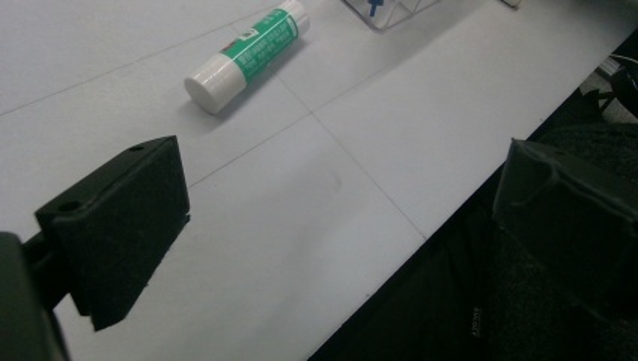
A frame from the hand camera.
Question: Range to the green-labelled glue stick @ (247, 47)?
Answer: About 19.6 cm from the camera.

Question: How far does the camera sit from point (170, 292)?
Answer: Maybe 15.6 cm.

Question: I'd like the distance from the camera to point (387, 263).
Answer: Depth: 18.3 cm.

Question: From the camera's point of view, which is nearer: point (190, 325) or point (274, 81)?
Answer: Point (190, 325) is closer.

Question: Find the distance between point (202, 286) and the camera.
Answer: I'd estimate 16.0 cm.

